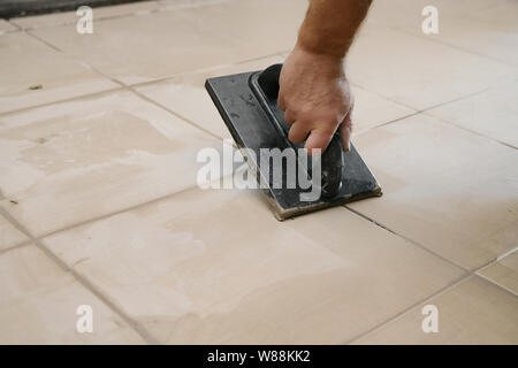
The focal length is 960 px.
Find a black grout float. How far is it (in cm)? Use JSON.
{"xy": [286, 156], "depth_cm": 114.5}
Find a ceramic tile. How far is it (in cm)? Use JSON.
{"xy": [251, 269], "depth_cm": 102.0}
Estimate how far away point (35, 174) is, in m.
1.169
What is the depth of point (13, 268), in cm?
99.9
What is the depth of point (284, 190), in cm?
112.3
